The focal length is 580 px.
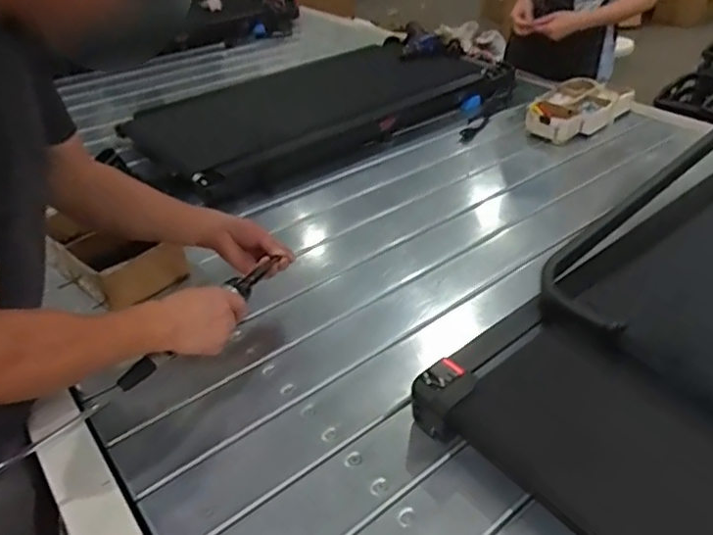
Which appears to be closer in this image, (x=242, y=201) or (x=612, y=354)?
(x=612, y=354)

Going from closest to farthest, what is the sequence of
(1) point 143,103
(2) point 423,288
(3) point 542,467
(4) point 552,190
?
(3) point 542,467 < (2) point 423,288 < (4) point 552,190 < (1) point 143,103

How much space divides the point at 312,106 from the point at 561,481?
4.014 ft

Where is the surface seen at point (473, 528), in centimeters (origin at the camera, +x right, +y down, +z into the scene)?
(13.2, 29.4, 64.6)

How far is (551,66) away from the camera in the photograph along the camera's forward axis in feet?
6.37

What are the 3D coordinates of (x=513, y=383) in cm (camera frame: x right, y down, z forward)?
(19.9, 14.7, 72.3)

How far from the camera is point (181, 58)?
2.36 m

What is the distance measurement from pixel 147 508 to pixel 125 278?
0.42 metres

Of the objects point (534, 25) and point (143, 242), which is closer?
point (143, 242)

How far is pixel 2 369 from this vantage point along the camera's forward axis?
21.65 inches

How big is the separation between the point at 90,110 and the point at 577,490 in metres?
1.83

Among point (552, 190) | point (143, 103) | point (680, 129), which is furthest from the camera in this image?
point (143, 103)

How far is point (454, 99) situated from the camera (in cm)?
172.9

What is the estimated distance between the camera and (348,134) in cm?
151.4

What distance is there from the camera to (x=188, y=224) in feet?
3.42

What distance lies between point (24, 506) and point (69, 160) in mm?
469

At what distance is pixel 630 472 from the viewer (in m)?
0.67

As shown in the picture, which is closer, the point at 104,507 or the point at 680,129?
the point at 104,507

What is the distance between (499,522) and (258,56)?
2.44 meters

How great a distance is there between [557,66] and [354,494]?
1.72 meters

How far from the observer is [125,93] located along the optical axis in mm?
2034

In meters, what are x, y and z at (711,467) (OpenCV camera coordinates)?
(0.404, 0.228, 0.636)

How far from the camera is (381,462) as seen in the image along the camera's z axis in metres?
0.72
